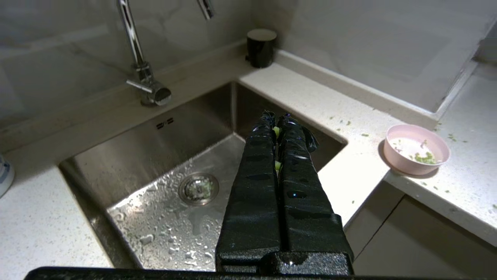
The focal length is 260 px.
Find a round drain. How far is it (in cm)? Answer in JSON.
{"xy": [199, 186], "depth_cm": 73.5}
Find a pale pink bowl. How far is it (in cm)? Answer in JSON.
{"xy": [411, 131], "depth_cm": 55.5}
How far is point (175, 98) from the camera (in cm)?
68.8
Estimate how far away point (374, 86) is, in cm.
65.8
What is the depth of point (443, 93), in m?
0.560
